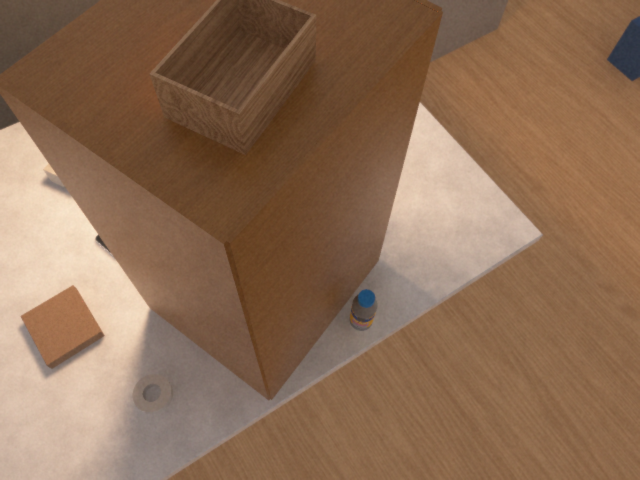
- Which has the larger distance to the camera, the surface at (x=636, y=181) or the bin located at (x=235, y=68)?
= surface at (x=636, y=181)
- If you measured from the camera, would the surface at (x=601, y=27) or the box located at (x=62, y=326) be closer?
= box located at (x=62, y=326)
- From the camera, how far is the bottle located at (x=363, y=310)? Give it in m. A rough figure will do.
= 1.00
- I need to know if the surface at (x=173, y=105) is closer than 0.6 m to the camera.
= Yes
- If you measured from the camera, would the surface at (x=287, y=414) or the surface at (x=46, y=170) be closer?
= surface at (x=46, y=170)
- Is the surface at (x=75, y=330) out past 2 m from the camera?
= No
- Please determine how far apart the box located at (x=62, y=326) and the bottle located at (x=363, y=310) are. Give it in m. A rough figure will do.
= 0.56
